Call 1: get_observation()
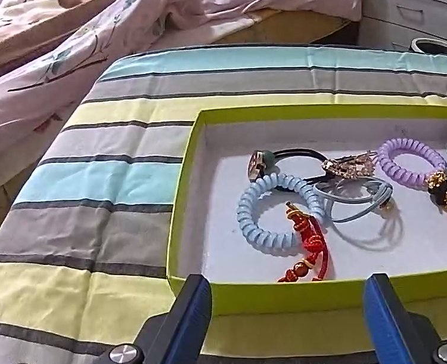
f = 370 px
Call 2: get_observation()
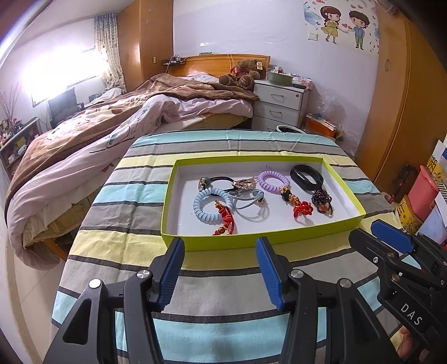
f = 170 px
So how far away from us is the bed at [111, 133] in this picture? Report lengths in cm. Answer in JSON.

{"result_cm": 55.1}

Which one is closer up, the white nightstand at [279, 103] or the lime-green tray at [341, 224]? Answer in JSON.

{"result": "lime-green tray"}

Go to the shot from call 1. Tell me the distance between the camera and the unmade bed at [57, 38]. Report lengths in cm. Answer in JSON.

{"result_cm": 75.5}

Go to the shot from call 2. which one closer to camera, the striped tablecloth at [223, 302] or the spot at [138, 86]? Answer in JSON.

{"result": "striped tablecloth at [223, 302]"}

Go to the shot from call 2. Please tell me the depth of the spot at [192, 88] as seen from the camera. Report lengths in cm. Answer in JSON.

{"result_cm": 113.6}

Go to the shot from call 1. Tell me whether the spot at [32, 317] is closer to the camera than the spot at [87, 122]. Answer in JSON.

{"result": true}

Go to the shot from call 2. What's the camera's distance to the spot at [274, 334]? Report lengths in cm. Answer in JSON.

{"result_cm": 12.0}

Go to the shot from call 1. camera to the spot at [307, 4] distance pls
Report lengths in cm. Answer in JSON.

{"result_cm": 100.6}

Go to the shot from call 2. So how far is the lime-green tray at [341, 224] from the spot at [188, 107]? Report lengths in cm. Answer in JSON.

{"result_cm": 96.0}

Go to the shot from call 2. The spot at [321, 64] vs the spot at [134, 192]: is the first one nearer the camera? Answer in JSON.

{"result": false}

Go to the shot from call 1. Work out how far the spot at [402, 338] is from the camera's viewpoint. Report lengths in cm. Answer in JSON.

{"result_cm": 7.7}

